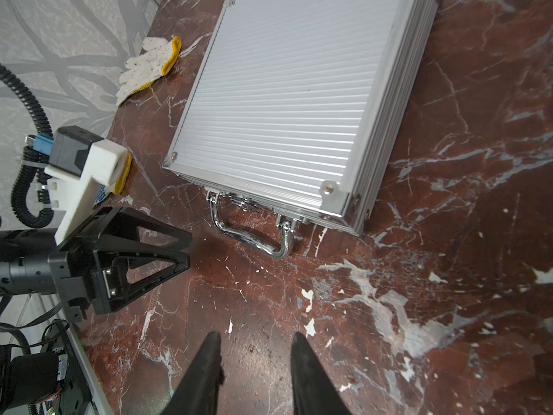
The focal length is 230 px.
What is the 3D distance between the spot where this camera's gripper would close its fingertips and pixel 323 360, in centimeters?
11.5

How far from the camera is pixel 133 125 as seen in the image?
1.500ft

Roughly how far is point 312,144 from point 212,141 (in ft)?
0.34

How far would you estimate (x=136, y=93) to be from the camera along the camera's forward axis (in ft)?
1.62

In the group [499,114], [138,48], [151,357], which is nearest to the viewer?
[499,114]

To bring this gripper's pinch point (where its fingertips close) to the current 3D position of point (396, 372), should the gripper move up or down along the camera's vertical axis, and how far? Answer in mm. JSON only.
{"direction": "down", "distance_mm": 50}

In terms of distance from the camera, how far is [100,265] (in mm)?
178

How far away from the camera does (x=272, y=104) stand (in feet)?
0.63

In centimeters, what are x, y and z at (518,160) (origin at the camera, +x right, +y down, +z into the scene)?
(14.9, -2.7, 16.2)

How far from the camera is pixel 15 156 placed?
45.5cm

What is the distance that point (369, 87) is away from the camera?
15.3 cm

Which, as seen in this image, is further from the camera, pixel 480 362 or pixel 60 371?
pixel 60 371

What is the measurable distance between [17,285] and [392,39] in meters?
0.34

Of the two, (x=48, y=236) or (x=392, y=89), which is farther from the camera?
(x=48, y=236)

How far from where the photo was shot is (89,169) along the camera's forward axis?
6.84 inches

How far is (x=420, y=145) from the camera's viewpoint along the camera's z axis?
0.626 ft

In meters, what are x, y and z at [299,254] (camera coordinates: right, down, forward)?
(0.020, 0.039, 0.214)

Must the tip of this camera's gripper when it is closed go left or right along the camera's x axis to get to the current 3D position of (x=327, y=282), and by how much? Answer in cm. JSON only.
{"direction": "right", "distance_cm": 5.0}

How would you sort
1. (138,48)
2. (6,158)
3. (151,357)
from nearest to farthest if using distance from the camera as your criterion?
1. (151,357)
2. (6,158)
3. (138,48)

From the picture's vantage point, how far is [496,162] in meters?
0.17

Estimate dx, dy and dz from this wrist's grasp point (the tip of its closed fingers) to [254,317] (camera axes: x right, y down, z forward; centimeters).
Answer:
(-1.2, 4.6, 12.4)

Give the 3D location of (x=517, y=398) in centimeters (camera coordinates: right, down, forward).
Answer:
(12.6, 9.4, 13.7)

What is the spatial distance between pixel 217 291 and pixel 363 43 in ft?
0.78

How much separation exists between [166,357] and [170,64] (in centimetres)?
45.3

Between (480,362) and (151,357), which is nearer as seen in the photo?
(480,362)

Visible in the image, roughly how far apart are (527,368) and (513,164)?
0.11 meters

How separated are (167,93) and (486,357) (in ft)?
1.66
